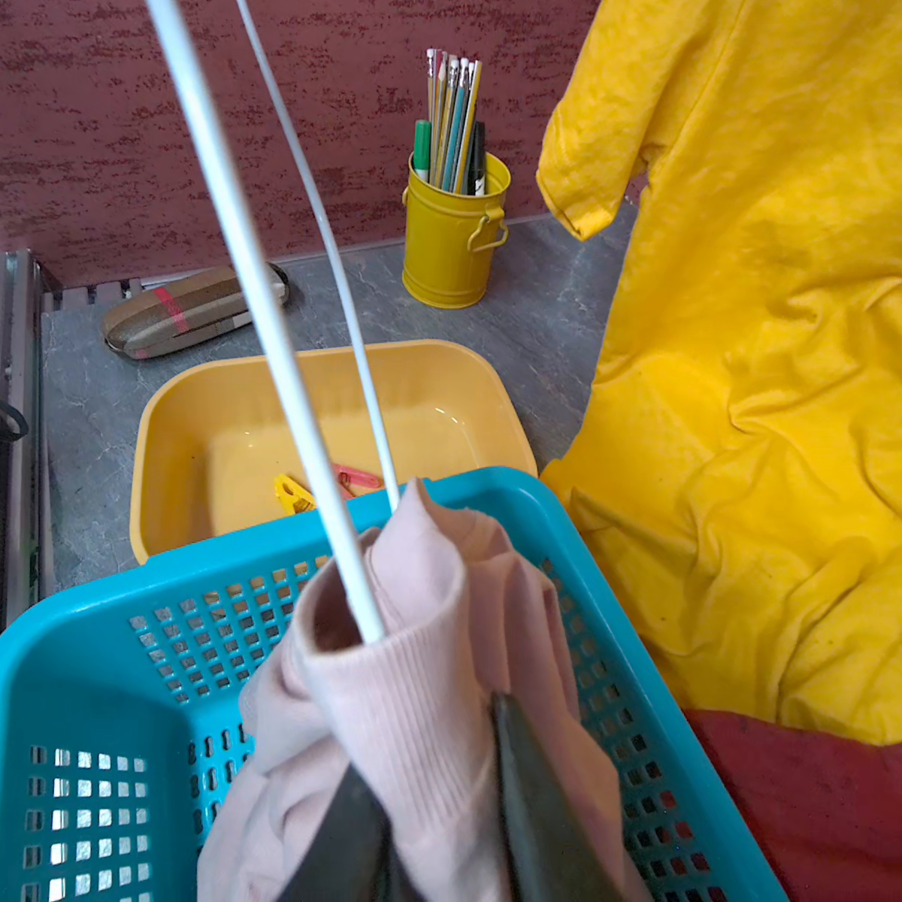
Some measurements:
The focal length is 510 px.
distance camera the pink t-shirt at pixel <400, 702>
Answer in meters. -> Looks like 0.067 m.
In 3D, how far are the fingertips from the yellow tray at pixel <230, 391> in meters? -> About 0.328 m.
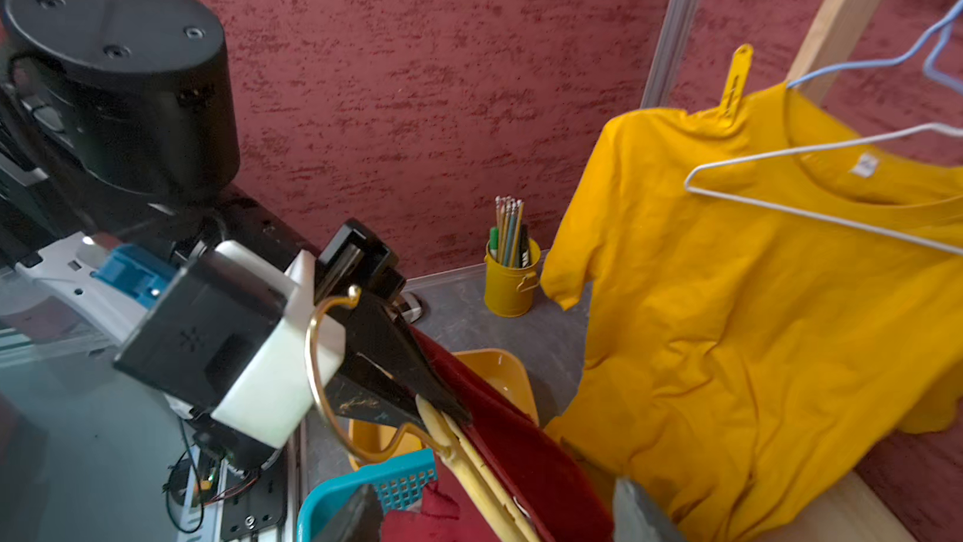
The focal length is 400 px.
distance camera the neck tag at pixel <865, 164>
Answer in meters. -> Looks like 0.327 m.
